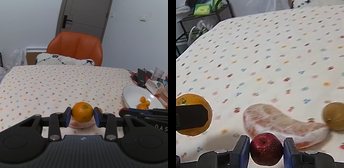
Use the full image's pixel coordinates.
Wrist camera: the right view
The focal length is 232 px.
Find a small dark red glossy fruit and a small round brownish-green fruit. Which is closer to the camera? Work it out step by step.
Small dark red glossy fruit: at (266, 149), depth ≈ 12.7 cm
Small round brownish-green fruit: at (337, 116), depth ≈ 19.3 cm
Depths: 12.7 < 19.3
Closer to the camera: small dark red glossy fruit
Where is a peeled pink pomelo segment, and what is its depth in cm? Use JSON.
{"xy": [286, 122], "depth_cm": 21.1}
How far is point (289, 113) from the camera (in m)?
0.239
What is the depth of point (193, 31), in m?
1.787
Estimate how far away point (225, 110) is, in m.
0.269
